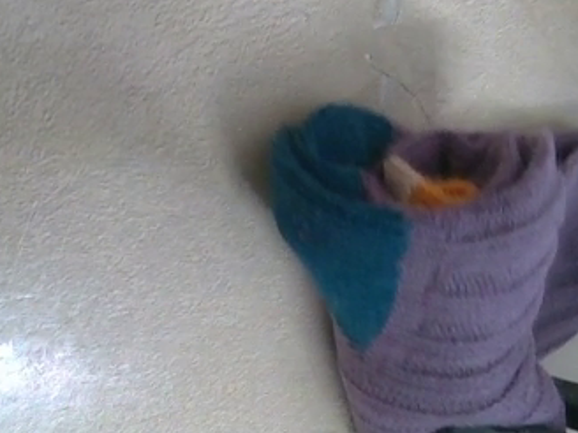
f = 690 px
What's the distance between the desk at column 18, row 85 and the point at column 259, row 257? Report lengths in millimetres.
64 mm.
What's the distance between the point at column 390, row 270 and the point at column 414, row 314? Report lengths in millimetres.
12 mm.
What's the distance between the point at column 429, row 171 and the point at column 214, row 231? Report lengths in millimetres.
48 mm.
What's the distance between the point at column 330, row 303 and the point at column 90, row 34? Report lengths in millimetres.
70 mm.
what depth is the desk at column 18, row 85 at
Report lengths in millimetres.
99 mm.
